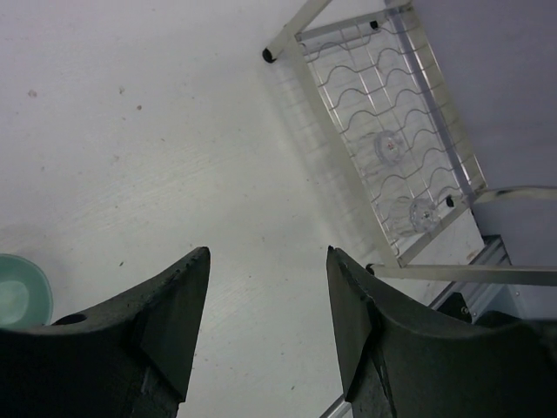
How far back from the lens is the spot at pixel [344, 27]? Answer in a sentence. The depth of the spot at pixel [344, 27] is 53.8 centimeters.
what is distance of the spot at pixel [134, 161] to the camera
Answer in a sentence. Measured from the camera, the spot at pixel [134, 161] is 40.8 centimeters away.
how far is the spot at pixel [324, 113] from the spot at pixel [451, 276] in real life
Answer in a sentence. The distance separating the spot at pixel [451, 276] and the spot at pixel [324, 113] is roughly 27.5 centimeters.
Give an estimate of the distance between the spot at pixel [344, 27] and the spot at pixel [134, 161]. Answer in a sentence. The spot at pixel [134, 161] lies at a distance from the spot at pixel [344, 27] of about 38.5 centimeters.
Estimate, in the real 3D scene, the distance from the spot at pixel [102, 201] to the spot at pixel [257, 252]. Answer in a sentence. The distance separating the spot at pixel [102, 201] and the spot at pixel [257, 252] is roughly 20.4 centimeters.
